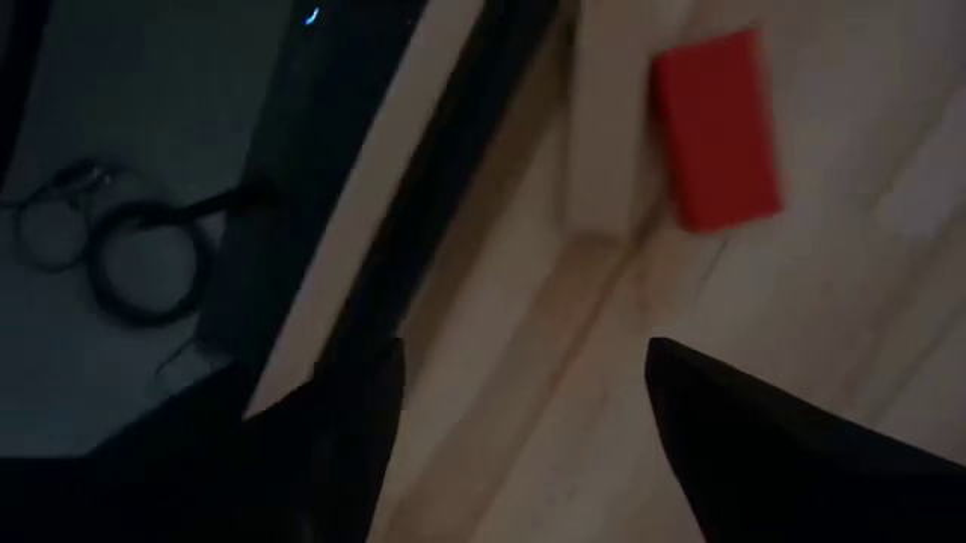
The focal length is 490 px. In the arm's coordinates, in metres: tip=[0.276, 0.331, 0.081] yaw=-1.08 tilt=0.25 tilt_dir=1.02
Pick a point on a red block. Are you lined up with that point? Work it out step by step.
Red block: pixel (713, 98)
Going straight down, the gripper lands at: (540, 300)
Error right in the picture ≈ 0.054 m
Error up in the picture ≈ 0.069 m
Picture right, in the arm's axes = (cos(yaw), sin(yaw)) = (cos(-1.08), sin(-1.08)) = (0.471, -0.882)
Picture up, in the arm's axes = (-sin(yaw), cos(yaw)) = (0.882, 0.471)
Move = error right × picture right + error up × picture up = 0.054 × (0.471, -0.882) + 0.069 × (0.882, 0.471) = (0.086, -0.015) m
Goal = tip + move = (0.276, 0.331) + (0.086, -0.015) = (0.362, 0.316) m
Length of the move = √(0.086² + (-0.015)²) = 0.087 m
Lined up (within 0.02 m)? 0.087 ≥ 0.02, so no
